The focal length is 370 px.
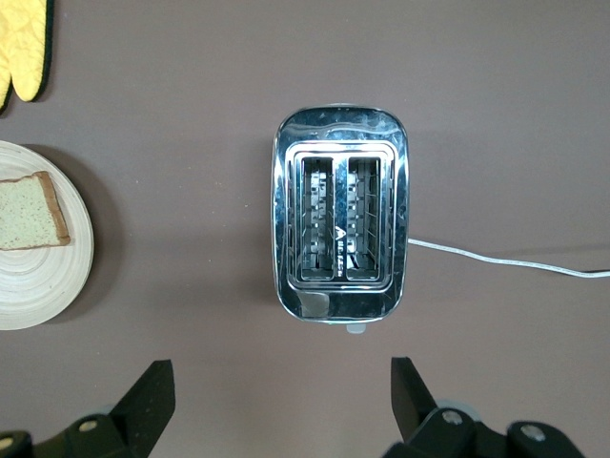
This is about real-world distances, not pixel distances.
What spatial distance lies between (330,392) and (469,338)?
0.254m

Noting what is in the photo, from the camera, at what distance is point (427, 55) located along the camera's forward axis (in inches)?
22.15

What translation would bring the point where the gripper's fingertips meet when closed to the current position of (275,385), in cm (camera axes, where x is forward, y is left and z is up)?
(47.6, 4.4, -20.9)

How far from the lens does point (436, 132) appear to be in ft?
1.891

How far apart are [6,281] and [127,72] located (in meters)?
0.405

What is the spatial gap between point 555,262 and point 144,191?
0.682 meters

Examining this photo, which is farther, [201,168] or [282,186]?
[201,168]

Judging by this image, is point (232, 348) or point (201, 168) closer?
point (201, 168)

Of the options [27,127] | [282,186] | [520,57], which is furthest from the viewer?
[27,127]

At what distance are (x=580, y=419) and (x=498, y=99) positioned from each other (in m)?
0.559

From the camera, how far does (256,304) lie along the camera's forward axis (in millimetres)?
622

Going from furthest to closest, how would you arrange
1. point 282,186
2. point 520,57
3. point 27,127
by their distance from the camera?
1. point 27,127
2. point 520,57
3. point 282,186

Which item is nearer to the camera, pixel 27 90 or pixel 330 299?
pixel 330 299

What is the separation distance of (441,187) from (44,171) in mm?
629

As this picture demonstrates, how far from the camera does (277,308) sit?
0.622 m

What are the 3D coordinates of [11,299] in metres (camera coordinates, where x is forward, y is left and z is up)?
(0.614, 0.497, -0.115)

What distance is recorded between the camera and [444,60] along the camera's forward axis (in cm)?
56.3

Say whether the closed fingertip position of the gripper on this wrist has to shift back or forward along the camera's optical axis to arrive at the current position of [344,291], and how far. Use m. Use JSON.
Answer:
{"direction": "forward", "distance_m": 0.262}

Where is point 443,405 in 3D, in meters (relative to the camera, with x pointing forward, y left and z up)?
(0.634, -0.236, -0.302)

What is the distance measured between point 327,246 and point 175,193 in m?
0.298

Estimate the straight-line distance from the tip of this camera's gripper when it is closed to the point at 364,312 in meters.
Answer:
0.282

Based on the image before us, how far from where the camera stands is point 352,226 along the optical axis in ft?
1.503

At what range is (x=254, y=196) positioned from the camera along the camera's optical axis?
1.964 feet

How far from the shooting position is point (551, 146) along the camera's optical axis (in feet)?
1.881

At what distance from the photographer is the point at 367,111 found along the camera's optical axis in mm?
410

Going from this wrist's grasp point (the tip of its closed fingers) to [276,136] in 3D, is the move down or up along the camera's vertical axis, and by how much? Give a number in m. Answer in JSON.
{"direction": "up", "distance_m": 0.164}

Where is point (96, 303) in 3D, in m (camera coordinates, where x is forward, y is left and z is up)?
(0.633, 0.364, -0.127)
